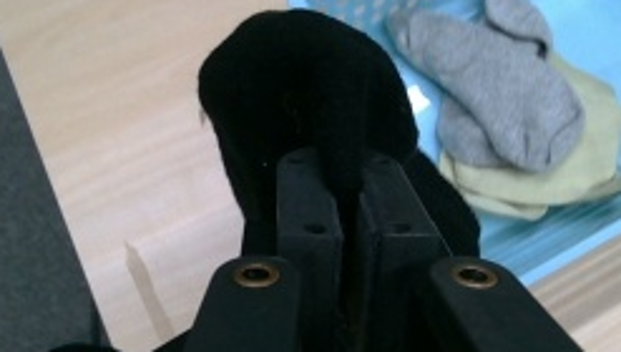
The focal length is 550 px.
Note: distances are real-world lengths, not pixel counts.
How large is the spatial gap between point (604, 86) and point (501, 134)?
0.328 feet

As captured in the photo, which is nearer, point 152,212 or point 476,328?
point 476,328

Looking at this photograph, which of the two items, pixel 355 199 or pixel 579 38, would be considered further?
pixel 579 38

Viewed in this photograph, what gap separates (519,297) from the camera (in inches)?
2.83

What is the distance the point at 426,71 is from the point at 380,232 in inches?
12.36

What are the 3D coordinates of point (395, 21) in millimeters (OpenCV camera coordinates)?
(60, -109, 392)

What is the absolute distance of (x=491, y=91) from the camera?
35.5cm

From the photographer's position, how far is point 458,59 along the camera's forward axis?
370 millimetres

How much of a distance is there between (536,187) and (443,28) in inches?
4.92

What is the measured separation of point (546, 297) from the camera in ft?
1.11

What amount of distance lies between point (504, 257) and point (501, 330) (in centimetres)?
29.6

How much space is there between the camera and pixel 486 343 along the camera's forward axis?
0.206 ft

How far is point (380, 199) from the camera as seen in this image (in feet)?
0.31

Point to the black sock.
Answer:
[305, 101]

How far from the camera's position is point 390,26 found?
39.3 cm

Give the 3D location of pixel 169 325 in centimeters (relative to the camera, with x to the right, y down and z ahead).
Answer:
(-8.5, 9.0, 32.4)

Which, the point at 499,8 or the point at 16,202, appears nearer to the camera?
the point at 499,8

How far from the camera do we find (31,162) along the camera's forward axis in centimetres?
104.5
